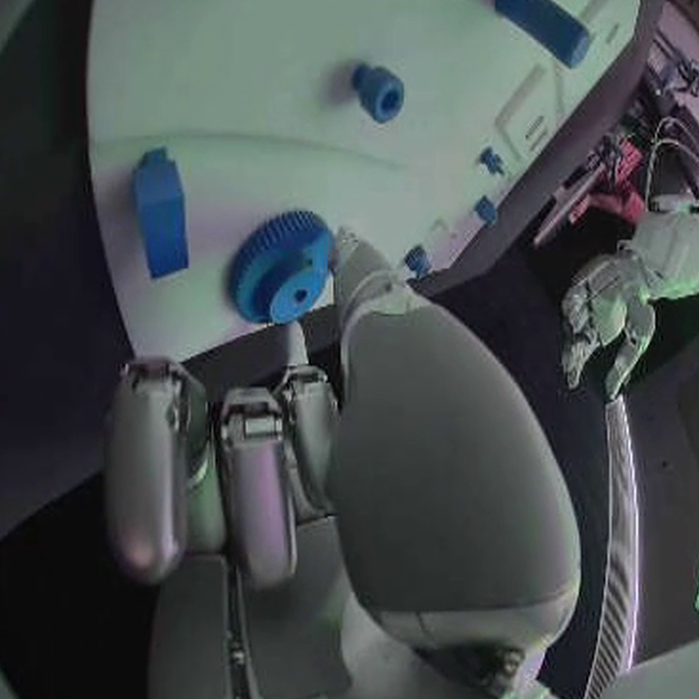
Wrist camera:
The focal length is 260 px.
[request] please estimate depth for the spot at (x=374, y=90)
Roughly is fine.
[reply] 64 mm.
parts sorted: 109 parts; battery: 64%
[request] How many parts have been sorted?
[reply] 109 parts have been sorted.
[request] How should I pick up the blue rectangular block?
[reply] Grip it gently across its two opposite flat sides and lift it straight up.
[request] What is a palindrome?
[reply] A palindrome is a word or phrase that reads the same forwards and backwards, such as "level".
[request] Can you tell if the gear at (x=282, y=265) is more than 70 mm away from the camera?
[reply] Yes.
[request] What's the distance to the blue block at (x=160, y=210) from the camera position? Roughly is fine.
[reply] 50 mm.
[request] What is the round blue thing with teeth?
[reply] It is a blue gear with a hole in its raised hub.
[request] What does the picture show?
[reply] A grey robotic hand reaches toward several blue parts on a pale surface, with another robotic hand off to the right against a dark background.
